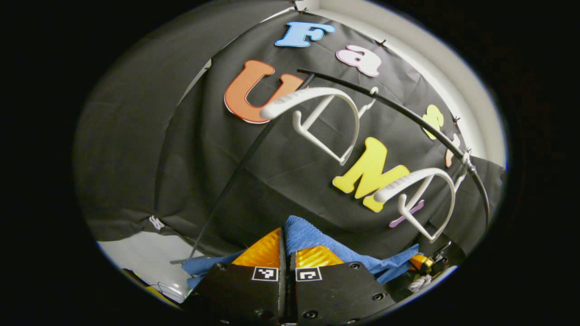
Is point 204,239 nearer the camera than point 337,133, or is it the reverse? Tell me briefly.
Point 337,133, it seems.
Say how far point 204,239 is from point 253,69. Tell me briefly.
It comes to 107.5 cm.
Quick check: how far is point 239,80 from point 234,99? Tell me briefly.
Close to 9.6 cm.
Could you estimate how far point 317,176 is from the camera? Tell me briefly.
53.1 cm from the camera.
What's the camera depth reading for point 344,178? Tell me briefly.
52.2 cm or so.
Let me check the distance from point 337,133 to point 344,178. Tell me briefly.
I get 19.4 cm.
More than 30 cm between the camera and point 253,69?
Yes.
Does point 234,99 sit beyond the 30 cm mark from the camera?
Yes.
